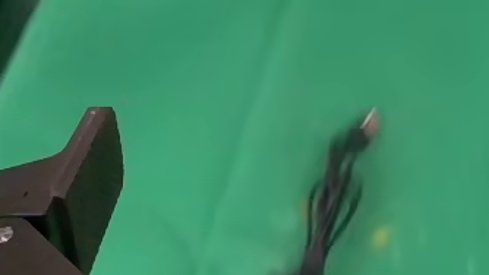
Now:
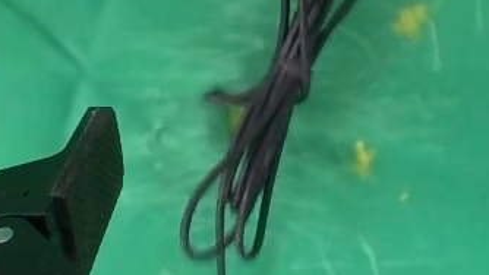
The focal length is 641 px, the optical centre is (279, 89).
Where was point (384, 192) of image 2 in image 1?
out of view
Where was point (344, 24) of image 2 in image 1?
[342, 240]
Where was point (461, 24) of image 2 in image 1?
[414, 240]
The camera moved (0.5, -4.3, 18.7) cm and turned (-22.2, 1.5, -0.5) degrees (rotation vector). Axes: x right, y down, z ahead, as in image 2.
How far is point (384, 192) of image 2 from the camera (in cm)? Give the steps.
Match in image 1: out of view, so can't triangulate
Depth ≈ 28.8 cm
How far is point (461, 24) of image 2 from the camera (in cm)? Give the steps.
Match in image 1: (414, 240)
Lens distortion: small
Corrected for the turn = (414, 240) rotated by (22.2, -1.5, 0.5) degrees = (394, -11)
Parallax in x = 394 - 461 = -67 px
Pixels from centre = 394 - 279 = 115 px
Depth = (focal length * move right - pixels from centre * move ahead) / parallax = (641 * 0.5 - 115 * 18.7) / (-67) = (320.5 - 2150.5) / (-67) = -1830 / (-67) = 27.3 cm
